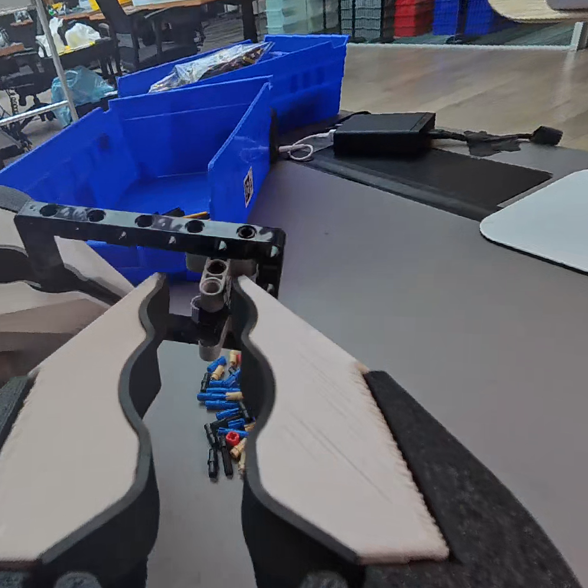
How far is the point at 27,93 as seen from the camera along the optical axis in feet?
12.024

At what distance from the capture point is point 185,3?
9.955 ft

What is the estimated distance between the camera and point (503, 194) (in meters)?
0.487

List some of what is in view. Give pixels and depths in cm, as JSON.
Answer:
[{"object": "grey connector", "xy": [211, 281], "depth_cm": 13.6}, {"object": "black power box", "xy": [382, 134], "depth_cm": 59.2}]

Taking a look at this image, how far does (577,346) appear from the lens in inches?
12.27

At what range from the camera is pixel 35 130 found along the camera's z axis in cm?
393.2

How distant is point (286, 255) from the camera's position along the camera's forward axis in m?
0.428

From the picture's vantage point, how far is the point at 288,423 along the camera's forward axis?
0.084 metres

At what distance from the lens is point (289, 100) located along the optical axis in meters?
0.703
